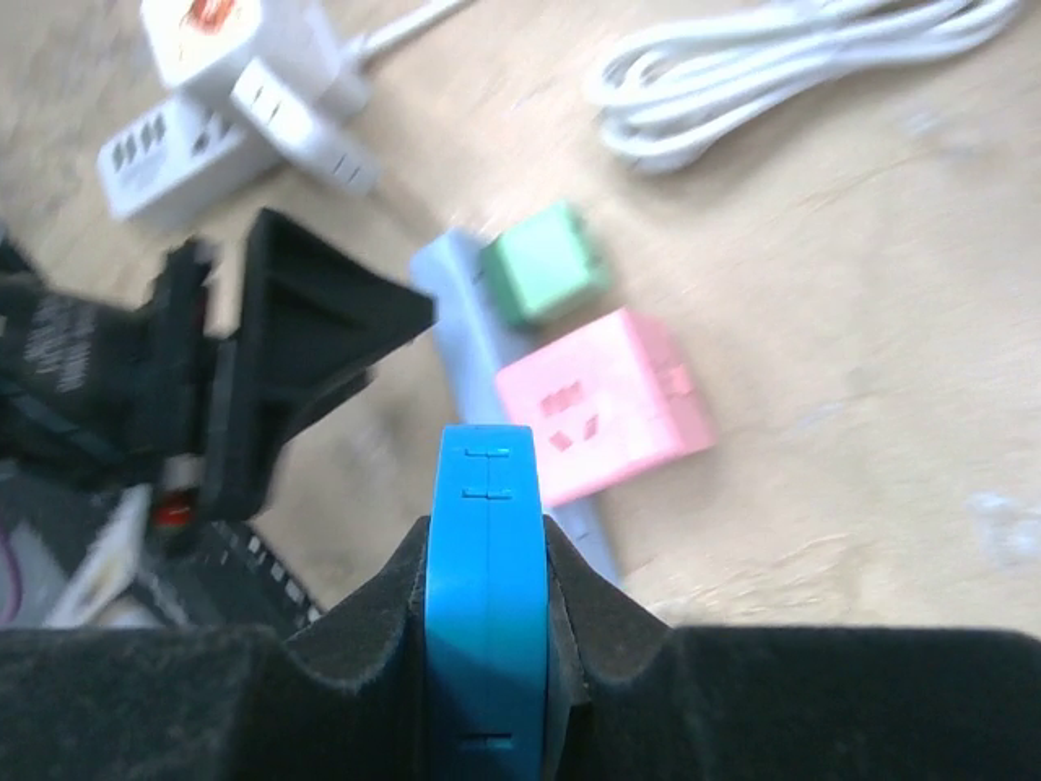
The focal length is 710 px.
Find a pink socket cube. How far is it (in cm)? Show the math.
Location: (602, 394)
Edges: (573, 332), (633, 476)
Size in pixels = √((633 - 573)² + (476 - 332)²) = 156 px
Physical size ≈ 5.8 cm
Depth = focal length × physical size / size in pixels = 710 × 5.8 / 156 = 26.4 cm
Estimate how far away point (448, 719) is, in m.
0.088
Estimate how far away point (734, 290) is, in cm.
31.3
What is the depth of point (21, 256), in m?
0.460
